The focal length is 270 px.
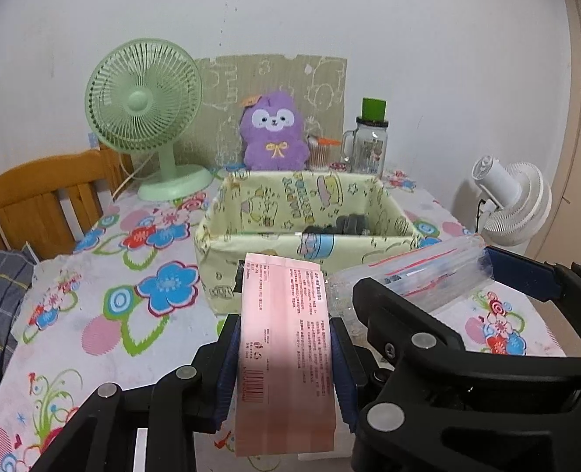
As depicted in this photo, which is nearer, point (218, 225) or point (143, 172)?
point (218, 225)

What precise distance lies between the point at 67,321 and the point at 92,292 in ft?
0.179

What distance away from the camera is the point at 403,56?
1.799 feet

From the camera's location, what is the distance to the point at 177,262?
0.336 m

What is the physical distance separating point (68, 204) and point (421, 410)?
0.916 meters

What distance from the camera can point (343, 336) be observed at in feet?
0.326

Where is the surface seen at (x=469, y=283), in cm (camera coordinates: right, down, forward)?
(10.3, 2.5, 12.8)

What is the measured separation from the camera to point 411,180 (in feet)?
1.994

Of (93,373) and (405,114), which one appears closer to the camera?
(93,373)

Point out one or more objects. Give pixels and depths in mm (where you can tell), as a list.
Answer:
- wooden chair (39, 206)
- green fan (149, 114): 368 mm
- flat pink packet (285, 341): 102 mm
- flowered tablecloth (105, 319): 246 mm
- purple plush (276, 131): 528 mm
- glass jar (367, 144)

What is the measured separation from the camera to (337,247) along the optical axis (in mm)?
212

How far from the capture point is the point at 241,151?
0.651 m

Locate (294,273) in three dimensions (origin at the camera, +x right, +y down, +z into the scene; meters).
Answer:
(0.002, 0.018, 0.128)

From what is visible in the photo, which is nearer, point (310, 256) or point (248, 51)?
point (310, 256)

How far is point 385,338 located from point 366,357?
15mm

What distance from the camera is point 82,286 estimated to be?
0.918 feet

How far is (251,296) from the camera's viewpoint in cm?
11.4

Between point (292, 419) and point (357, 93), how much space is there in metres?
0.694
